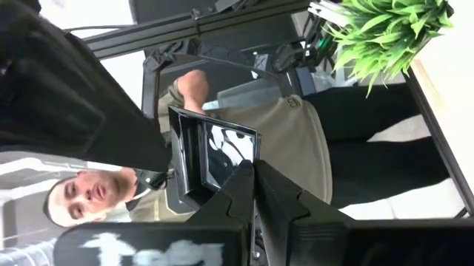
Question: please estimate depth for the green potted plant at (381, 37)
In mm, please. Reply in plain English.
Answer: About 228 millimetres from the camera.

